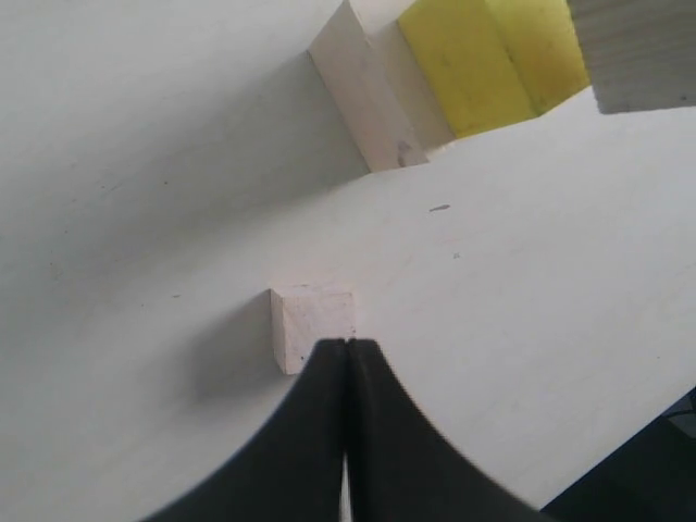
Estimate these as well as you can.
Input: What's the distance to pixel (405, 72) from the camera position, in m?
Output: 0.238
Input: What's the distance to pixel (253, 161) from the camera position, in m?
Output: 0.299
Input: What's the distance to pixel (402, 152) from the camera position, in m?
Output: 0.263
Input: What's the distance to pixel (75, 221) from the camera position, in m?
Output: 0.276
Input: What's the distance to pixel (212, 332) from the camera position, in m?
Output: 0.297
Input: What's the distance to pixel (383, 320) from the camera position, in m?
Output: 0.326
